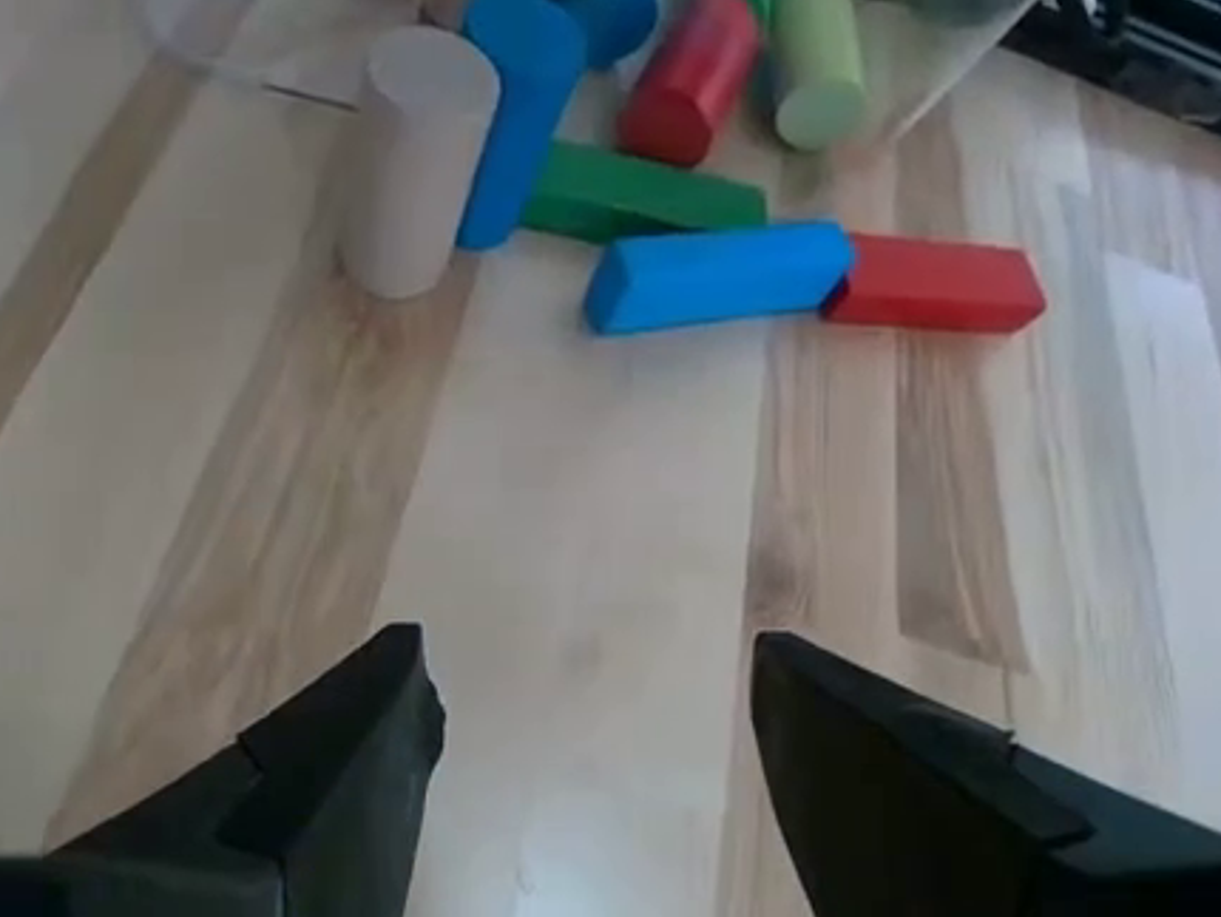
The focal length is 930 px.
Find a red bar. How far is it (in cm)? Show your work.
Position in the image: (927, 282)
Edges: (933, 331), (940, 243)
Size in the image = √((940 − 933)² + (331 − 243)²) = 88 px
Physical size ≈ 2.7 cm
Distance = focal length × physical size / size in the image = 930 × 2.7 / 88 = 28.5 cm
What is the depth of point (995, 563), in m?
0.258
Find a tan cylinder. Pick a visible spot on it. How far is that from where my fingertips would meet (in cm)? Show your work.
Where the fingertips would meet: at (601, 667), depth ≈ 10.9 cm
Tan cylinder: at (413, 120), depth ≈ 19.6 cm
Forward = object depth − fingertip depth = 19.6 − 10.9 = 8.7 cm
Right of the fingertips ≈ -3.1 cm
Down from the fingertips ≈ -10.1 cm
Total distance = √(forward² + right² + down²) = √(8.7² + (-3.1)² + (-10.1)²) = 13.7 cm
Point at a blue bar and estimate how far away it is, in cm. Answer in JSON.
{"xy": [716, 276], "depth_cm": 25.0}
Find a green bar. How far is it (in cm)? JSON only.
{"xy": [640, 200], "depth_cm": 26.4}
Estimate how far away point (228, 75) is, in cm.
26.5
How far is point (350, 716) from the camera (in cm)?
8.0
